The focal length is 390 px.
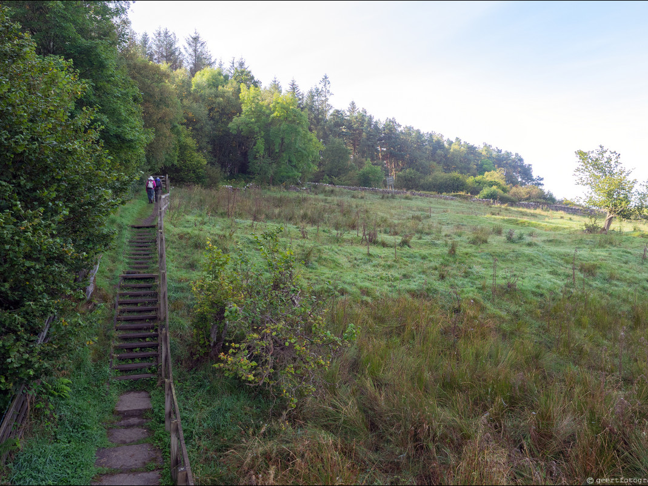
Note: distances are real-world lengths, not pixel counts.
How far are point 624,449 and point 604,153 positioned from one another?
1042 inches

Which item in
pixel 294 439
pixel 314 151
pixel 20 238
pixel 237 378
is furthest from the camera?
pixel 314 151

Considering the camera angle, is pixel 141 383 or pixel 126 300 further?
pixel 126 300

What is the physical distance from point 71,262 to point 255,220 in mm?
13475

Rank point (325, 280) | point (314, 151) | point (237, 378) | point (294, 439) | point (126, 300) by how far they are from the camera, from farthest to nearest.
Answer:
1. point (314, 151)
2. point (325, 280)
3. point (126, 300)
4. point (237, 378)
5. point (294, 439)

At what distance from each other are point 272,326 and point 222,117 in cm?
4366

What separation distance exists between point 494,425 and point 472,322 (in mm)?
4148

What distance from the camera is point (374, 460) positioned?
635 centimetres

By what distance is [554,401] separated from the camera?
7056mm

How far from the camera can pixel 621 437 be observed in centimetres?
662

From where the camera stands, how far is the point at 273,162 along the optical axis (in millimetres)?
42237

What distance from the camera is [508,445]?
6.48m

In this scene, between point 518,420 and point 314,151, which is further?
point 314,151

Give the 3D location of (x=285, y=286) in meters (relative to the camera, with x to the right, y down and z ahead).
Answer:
(-0.77, 0.86, 7.69)

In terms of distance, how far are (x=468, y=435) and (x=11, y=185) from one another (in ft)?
27.3

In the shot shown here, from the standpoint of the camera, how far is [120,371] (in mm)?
8658

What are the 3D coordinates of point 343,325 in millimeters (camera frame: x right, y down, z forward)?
(513, 2179, 10272)

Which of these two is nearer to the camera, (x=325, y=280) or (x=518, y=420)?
(x=518, y=420)

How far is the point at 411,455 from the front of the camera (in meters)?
6.37

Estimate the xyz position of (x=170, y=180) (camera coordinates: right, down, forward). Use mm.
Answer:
(-13986, -5730, 35300)

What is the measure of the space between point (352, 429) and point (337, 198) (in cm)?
3088

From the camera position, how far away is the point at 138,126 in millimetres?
19971

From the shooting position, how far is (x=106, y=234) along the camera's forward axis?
26.6 ft
